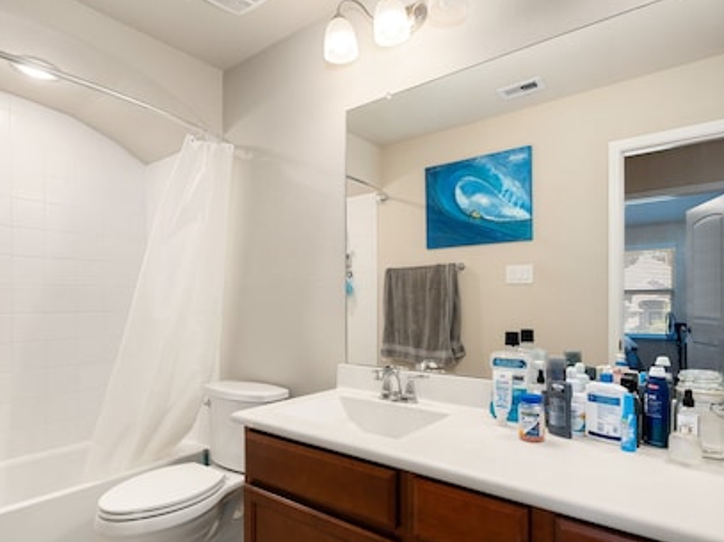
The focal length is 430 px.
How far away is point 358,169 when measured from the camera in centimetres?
187

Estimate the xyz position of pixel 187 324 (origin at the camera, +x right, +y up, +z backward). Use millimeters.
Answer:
(-811, -254, -1984)

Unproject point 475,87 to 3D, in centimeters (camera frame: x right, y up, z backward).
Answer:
(39, 63, -157)

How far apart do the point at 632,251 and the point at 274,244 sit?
4.89ft

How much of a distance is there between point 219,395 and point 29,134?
175 cm

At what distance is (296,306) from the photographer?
203 centimetres

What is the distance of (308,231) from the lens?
2.01 meters

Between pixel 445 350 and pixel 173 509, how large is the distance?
3.73ft

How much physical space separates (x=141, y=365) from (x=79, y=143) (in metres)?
1.47

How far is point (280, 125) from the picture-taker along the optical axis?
7.06 ft

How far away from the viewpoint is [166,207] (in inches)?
79.7

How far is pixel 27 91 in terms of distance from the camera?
7.31 ft

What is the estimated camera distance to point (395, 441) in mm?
1105

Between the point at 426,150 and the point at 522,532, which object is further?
the point at 426,150

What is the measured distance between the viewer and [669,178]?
123cm

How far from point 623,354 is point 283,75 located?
1861mm

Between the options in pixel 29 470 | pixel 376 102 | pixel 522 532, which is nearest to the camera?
pixel 522 532

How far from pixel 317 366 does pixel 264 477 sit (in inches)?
26.6

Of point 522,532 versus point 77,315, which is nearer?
point 522,532

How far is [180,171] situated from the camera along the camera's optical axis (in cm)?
207

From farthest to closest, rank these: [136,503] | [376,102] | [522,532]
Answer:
[376,102] → [136,503] → [522,532]

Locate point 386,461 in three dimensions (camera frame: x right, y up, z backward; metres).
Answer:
(0.06, -0.46, -1.02)

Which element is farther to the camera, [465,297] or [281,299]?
[281,299]
